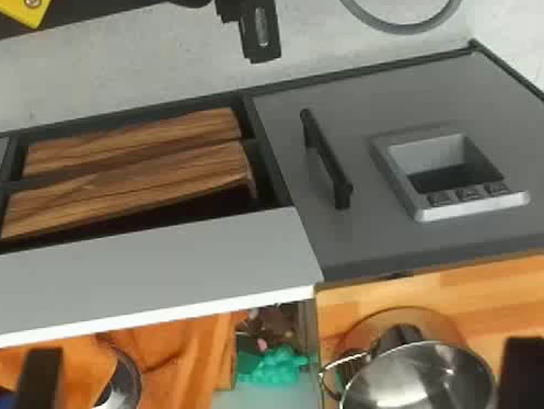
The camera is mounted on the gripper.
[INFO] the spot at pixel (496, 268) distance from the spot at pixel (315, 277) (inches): 6.1
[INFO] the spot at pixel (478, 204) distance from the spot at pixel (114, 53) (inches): 23.8
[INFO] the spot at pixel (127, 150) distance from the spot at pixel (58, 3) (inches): 26.4
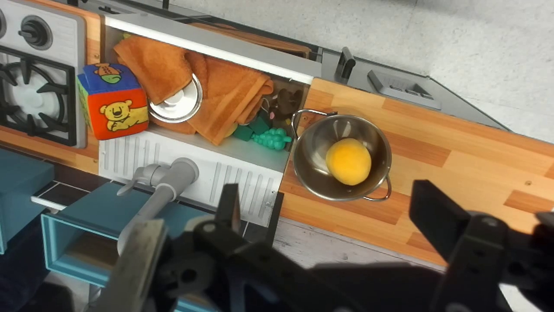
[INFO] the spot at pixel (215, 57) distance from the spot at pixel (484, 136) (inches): 17.5
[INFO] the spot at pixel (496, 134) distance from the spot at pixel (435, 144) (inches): 3.2
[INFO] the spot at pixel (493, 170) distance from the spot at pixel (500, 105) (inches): 26.3
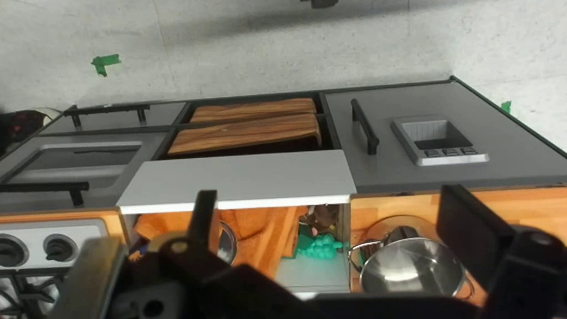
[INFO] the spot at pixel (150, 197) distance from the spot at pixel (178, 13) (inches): 23.2
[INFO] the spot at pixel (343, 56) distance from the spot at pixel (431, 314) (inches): 40.9
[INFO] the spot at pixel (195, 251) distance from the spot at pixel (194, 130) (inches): 32.7
